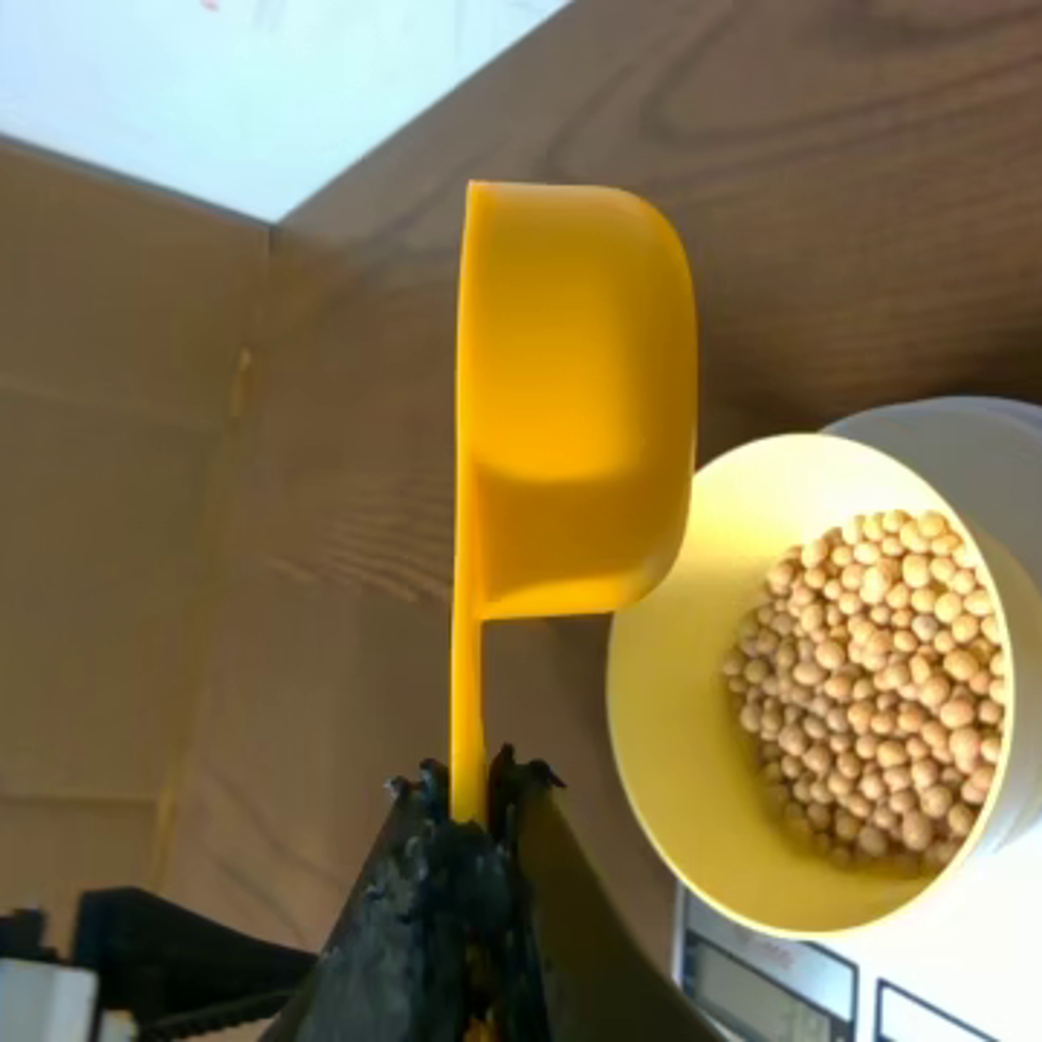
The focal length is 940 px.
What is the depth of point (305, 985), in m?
0.063
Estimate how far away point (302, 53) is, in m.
0.632
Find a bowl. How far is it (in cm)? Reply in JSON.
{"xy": [785, 487], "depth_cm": 24.7}
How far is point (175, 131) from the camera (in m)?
0.794
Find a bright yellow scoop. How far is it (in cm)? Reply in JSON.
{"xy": [580, 328], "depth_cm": 10.6}
